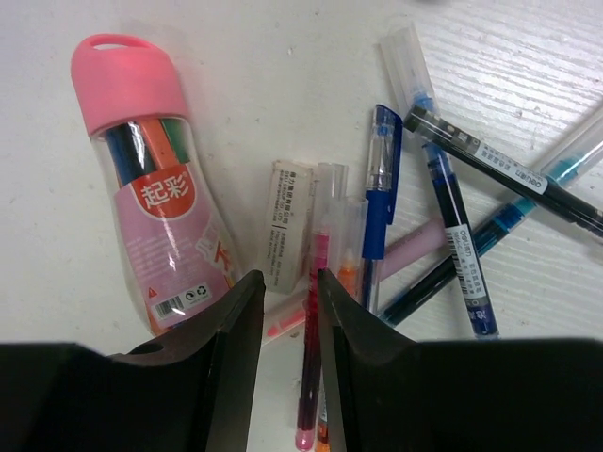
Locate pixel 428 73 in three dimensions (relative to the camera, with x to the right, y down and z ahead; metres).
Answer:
(0.053, -0.066, 0.157)

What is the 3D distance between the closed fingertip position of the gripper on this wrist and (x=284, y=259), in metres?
0.011

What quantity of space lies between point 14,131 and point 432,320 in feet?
0.810

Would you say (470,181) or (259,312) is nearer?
(259,312)

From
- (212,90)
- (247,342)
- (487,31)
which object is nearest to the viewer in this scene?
(247,342)

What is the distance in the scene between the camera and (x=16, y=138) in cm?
20.8

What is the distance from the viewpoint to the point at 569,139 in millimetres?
150

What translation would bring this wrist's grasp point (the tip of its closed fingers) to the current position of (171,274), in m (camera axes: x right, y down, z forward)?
(-0.049, 0.000, 0.003)

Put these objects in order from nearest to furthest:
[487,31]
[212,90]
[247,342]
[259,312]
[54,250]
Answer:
[247,342] < [259,312] < [487,31] < [212,90] < [54,250]

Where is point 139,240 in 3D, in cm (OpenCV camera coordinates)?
(-6.6, 0.5, 15.0)

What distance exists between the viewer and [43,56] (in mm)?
194

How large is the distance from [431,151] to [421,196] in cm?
2.3

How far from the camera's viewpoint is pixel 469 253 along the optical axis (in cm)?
15.1

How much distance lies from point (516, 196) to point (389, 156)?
5.7 centimetres

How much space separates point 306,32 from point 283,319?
13.3 cm

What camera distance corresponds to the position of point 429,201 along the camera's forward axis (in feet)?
0.549

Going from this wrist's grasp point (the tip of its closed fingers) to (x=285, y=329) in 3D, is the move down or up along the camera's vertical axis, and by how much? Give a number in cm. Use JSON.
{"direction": "down", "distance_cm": 3.0}

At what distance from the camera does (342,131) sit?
0.555 ft

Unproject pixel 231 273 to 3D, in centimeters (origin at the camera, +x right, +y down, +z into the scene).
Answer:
(-3.2, 2.0, 16.4)

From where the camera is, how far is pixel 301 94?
0.557ft

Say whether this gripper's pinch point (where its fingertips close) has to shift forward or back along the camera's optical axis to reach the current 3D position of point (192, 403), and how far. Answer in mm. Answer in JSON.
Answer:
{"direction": "back", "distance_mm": 93}

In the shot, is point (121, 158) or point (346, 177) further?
point (346, 177)

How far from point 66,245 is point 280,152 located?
0.140m

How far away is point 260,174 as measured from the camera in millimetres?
181

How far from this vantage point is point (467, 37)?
0.498ft

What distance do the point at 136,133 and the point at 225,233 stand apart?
2.23 inches
